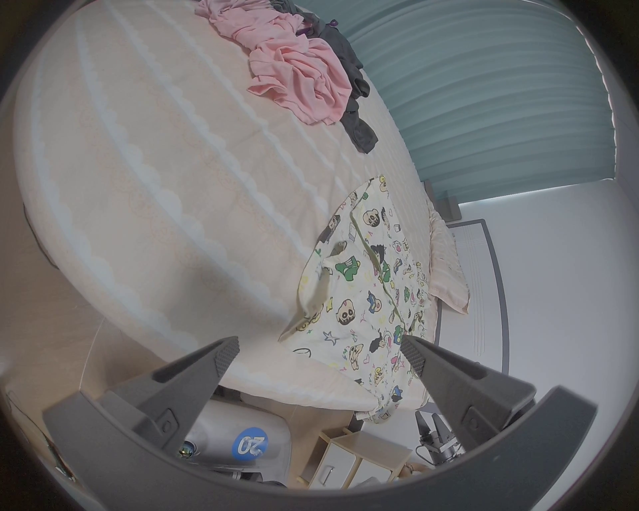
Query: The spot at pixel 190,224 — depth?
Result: Close to 0.123 meters.
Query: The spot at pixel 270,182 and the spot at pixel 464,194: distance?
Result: approx 2.024 meters
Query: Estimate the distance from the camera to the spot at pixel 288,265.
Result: That's 0.194 meters.
